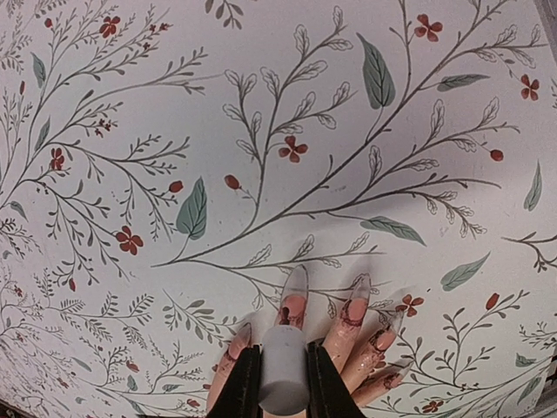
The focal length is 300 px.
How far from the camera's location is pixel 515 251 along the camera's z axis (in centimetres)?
12.7

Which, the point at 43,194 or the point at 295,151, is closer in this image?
the point at 295,151

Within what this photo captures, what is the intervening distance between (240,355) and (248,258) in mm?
69

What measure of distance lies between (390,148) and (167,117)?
0.11 m

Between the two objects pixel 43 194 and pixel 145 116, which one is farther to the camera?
pixel 43 194

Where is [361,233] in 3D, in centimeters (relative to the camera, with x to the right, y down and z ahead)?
(3.9, 1.3, 13.8)

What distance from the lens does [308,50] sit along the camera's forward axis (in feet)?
0.39

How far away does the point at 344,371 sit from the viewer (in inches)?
5.63

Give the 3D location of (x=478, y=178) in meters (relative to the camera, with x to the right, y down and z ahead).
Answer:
(0.096, -0.014, 0.121)

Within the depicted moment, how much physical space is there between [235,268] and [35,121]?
171 millimetres

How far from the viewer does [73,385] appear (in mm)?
228

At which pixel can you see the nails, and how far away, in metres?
(293, 284), 0.150 metres

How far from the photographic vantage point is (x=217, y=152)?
0.14m

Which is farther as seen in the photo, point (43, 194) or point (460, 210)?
point (43, 194)

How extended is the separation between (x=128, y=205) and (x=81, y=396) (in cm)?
26.4

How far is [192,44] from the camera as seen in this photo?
125mm

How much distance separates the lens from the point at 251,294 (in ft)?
0.51

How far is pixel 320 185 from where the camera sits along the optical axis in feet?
0.44
